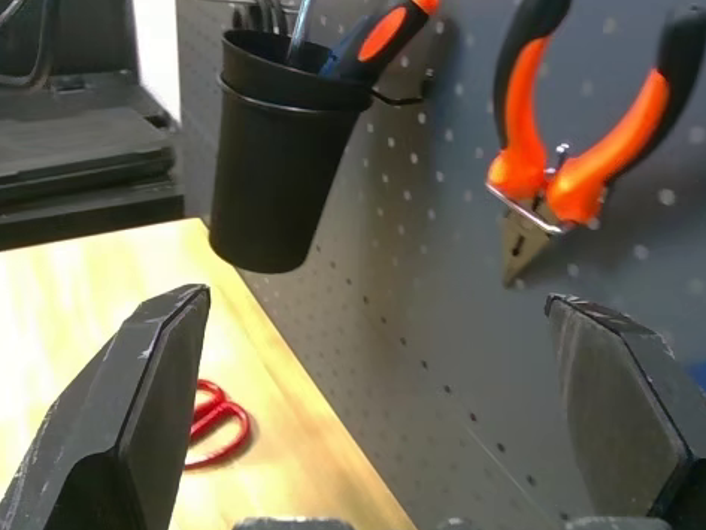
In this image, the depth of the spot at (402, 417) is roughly 42 cm.
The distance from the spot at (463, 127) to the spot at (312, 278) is 23 cm.
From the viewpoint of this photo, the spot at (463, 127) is 31 cm away.
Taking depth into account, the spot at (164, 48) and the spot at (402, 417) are 111 cm apart.
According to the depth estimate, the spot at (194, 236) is 72 cm from the camera.
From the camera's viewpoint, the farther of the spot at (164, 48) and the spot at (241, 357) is the spot at (164, 48).
